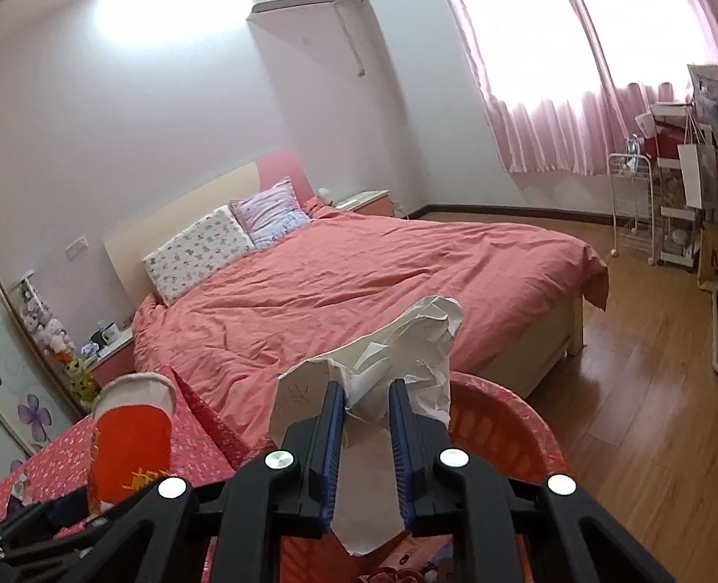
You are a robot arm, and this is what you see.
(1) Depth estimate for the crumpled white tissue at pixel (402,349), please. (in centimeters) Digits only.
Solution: 13
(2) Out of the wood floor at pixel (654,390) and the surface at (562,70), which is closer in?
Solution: wood floor at pixel (654,390)
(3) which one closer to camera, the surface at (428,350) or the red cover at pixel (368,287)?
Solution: surface at (428,350)
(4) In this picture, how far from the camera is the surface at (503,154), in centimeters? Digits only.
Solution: 220
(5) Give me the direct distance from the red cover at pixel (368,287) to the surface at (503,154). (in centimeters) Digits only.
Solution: 174
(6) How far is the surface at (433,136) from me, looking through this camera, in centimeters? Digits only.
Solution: 272
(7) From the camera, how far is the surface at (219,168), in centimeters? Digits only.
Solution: 220
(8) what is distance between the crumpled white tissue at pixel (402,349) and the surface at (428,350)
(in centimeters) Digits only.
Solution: 1
